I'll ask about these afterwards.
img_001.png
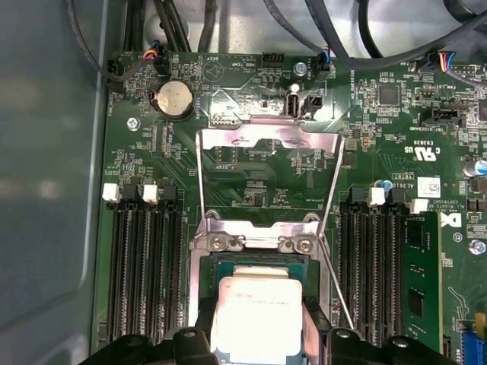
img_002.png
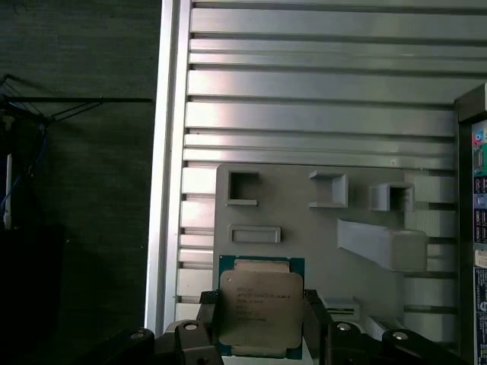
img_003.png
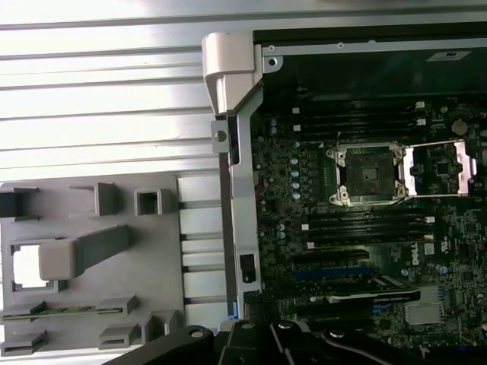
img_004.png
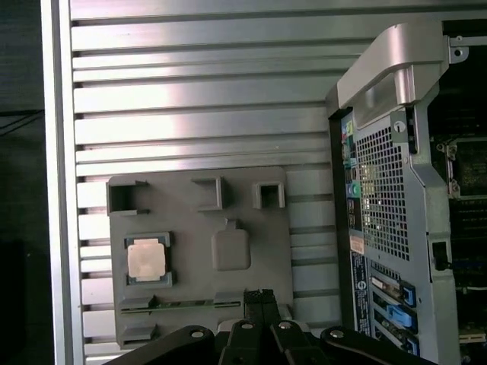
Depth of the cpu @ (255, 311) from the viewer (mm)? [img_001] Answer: 151 mm
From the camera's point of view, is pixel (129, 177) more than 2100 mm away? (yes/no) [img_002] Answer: No
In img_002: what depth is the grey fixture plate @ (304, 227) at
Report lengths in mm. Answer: 346 mm
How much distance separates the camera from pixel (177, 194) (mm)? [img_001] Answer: 155 mm
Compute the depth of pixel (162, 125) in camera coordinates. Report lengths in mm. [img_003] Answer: 381 mm
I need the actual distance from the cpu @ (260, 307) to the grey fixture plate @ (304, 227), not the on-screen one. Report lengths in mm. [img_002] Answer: 204 mm
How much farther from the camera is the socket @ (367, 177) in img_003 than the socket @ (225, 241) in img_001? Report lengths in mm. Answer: 199 mm
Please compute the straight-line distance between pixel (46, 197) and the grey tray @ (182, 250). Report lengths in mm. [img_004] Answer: 1106 mm
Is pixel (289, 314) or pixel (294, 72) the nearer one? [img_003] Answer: Pixel (294, 72)
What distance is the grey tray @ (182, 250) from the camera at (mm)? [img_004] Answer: 368 mm
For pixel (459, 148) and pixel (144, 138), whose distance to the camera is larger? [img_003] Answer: Pixel (144, 138)
